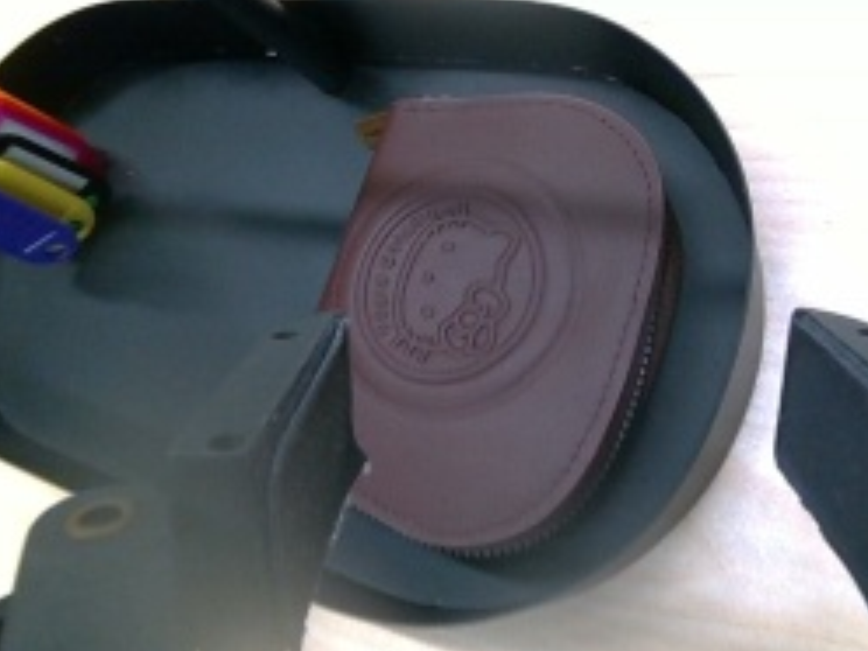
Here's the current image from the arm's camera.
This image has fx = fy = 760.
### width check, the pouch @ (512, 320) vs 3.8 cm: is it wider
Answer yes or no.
yes

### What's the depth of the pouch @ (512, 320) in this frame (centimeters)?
Its depth is about 17.1 cm.

